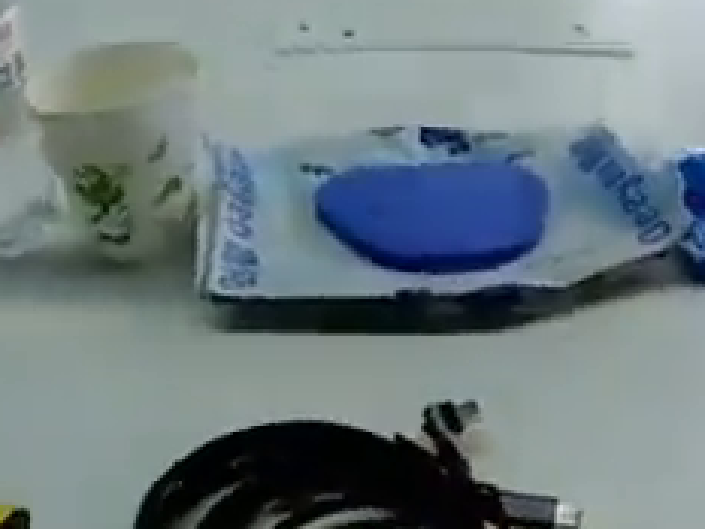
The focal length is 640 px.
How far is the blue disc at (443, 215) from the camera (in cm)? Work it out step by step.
Real size ~ 10.2 cm
Edge pixels: (327, 226), (547, 207)
Size in the image = sqrt((547 - 327)**2 + (226 - 207)**2) = 221 px
Distance from the camera = focal length * real size / size in the image = 640 * 10.2 / 221 = 29.5 cm
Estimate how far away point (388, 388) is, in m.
0.223
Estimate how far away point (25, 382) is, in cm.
21.0
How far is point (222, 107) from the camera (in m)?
0.374
